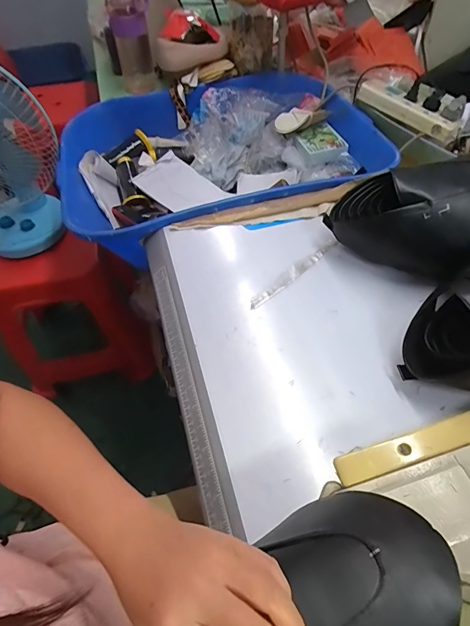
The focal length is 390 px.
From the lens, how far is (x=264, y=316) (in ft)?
1.707

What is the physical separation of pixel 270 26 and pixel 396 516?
3.219 ft

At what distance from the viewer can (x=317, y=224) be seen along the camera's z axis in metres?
0.613

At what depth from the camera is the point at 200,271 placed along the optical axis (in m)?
0.566

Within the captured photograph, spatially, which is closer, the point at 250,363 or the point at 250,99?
the point at 250,363

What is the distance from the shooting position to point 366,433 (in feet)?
1.416

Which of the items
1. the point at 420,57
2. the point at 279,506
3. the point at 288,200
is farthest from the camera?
the point at 420,57

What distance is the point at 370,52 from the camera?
93.7cm

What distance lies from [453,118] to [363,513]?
2.528 feet

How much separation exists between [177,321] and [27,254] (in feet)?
2.115

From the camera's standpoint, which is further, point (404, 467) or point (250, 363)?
point (250, 363)

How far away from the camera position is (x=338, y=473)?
403 mm

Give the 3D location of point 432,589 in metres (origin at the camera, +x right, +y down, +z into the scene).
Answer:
(0.128, 0.179, 0.252)

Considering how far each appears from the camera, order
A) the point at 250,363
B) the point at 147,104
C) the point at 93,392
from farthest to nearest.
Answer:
1. the point at 93,392
2. the point at 147,104
3. the point at 250,363

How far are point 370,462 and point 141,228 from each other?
454 mm

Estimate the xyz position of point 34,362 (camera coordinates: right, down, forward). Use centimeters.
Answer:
(-56.9, 14.2, 110.7)

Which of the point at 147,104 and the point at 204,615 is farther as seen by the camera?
the point at 147,104

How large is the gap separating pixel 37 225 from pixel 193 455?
80.3cm

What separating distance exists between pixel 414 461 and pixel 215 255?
1.199 feet

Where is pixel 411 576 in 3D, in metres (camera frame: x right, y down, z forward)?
(0.116, 0.175, 0.257)

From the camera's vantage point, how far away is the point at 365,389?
0.460m

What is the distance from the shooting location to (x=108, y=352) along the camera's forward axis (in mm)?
1226

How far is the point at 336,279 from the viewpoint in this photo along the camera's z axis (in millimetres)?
557
